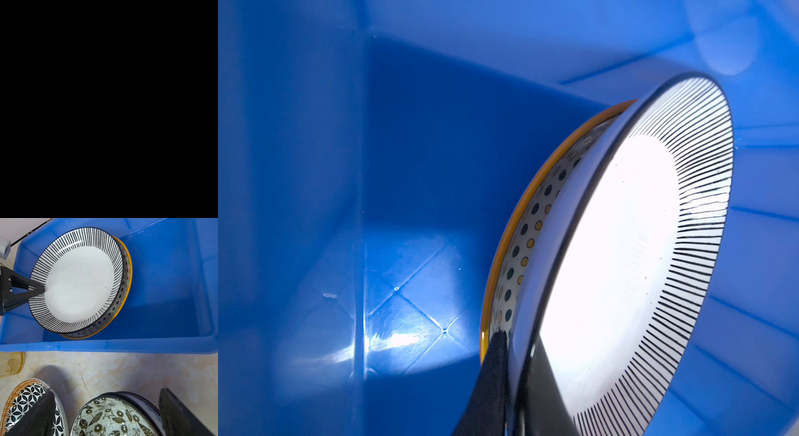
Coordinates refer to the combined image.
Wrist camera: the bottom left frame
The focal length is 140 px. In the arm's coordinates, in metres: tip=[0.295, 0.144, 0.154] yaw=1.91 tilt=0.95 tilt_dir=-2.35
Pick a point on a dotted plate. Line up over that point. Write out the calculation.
Dotted plate: at (120, 301)
Going straight down, the gripper lands at: (154, 382)
Error right in the picture ≈ -0.031 m
Error up in the picture ≈ 0.114 m
Picture right, in the arm's axes = (cos(yaw), sin(yaw)) = (cos(1.91), sin(1.91)) = (-0.333, 0.943)
Picture up, in the arm's axes = (-sin(yaw), cos(yaw)) = (-0.943, -0.333)
Move = error right × picture right + error up × picture up = -0.031 × (-0.333, 0.943) + 0.114 × (-0.943, -0.333) = (-0.097, -0.067) m
New position = tip + move = (0.295, 0.144) + (-0.097, -0.067) = (0.198, 0.077) m
Distance to move = √((-0.097)² + (-0.067)²) = 0.118 m
Lined up before the move (within 0.02 m)? 0.118 ≥ 0.02, so no
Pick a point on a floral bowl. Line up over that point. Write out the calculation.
Floral bowl: at (115, 423)
Going straight down, the gripper lands at: (154, 382)
Error right in the picture ≈ -0.042 m
Error up in the picture ≈ -0.042 m
Picture right, in the arm's axes = (cos(yaw), sin(yaw)) = (cos(1.91), sin(1.91)) = (-0.333, 0.943)
Picture up, in the arm's axes = (-sin(yaw), cos(yaw)) = (-0.943, -0.333)
Move = error right × picture right + error up × picture up = -0.042 × (-0.333, 0.943) + (-0.042) × (-0.943, -0.333) = (0.054, -0.026) m
New position = tip + move = (0.295, 0.144) + (0.054, -0.026) = (0.349, 0.118) m
Distance to move = √(0.054² + (-0.026)²) = 0.060 m
Lined up before the move (within 0.02 m)? 0.060 ≥ 0.02, so no
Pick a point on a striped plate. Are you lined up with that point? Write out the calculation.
Striped plate: at (79, 280)
Going straight down, the gripper lands at: (154, 382)
Error right in the picture ≈ -0.125 m
Error up in the picture ≈ 0.185 m
Picture right, in the arm's axes = (cos(yaw), sin(yaw)) = (cos(1.91), sin(1.91)) = (-0.333, 0.943)
Picture up, in the arm's axes = (-sin(yaw), cos(yaw)) = (-0.943, -0.333)
Move = error right × picture right + error up × picture up = -0.125 × (-0.333, 0.943) + 0.185 × (-0.943, -0.333) = (-0.133, -0.179) m
New position = tip + move = (0.295, 0.144) + (-0.133, -0.179) = (0.162, -0.035) m
Distance to move = √((-0.133)² + (-0.179)²) = 0.223 m
Lined up (within 0.02 m)? 0.223 ≥ 0.02, so no
